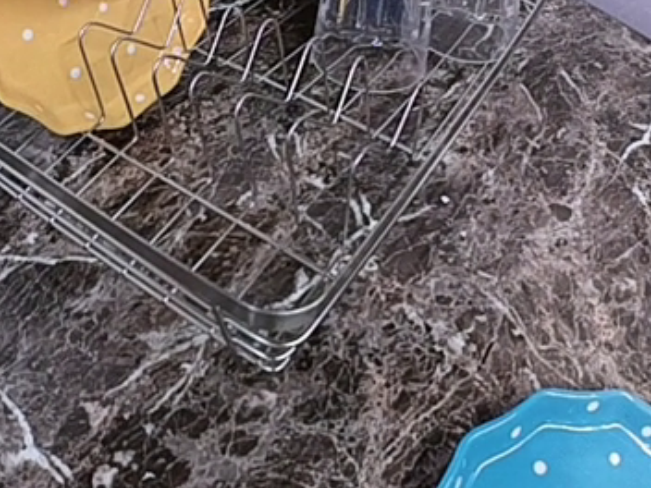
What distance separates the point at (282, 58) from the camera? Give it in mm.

481 mm

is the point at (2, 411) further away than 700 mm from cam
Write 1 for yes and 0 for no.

0

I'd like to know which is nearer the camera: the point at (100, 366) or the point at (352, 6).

the point at (100, 366)

